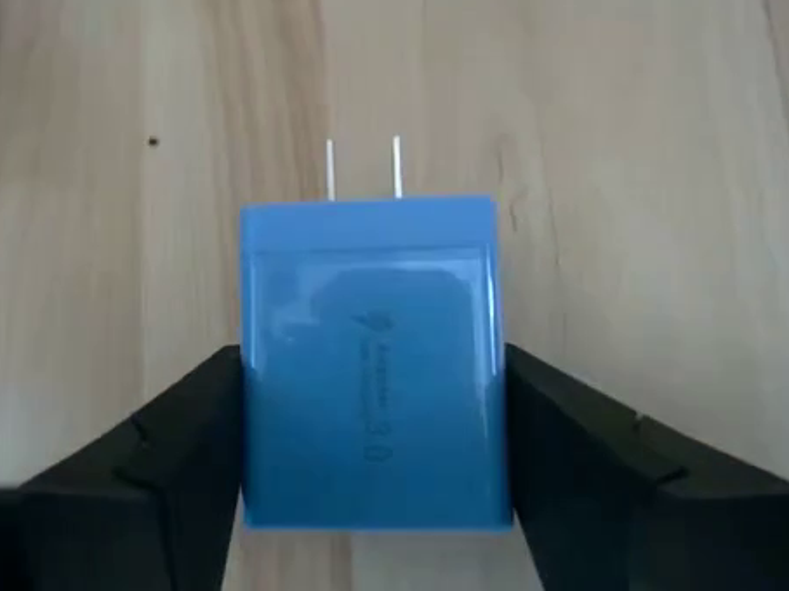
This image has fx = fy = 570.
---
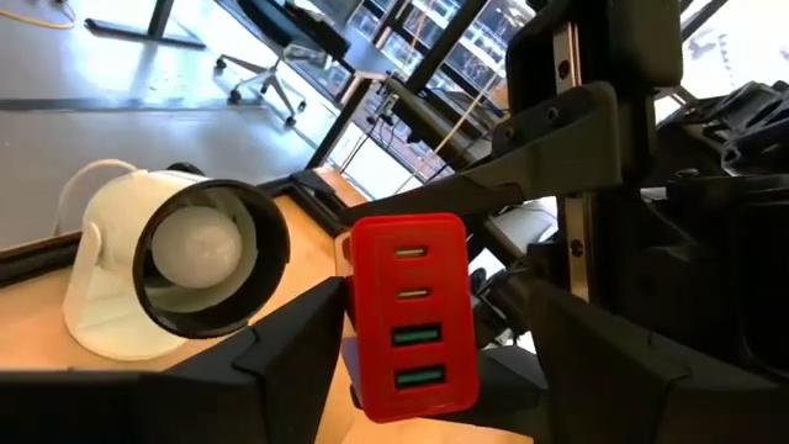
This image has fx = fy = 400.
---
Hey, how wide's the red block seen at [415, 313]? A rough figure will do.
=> 1 in
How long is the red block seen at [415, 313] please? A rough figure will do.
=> 2 in
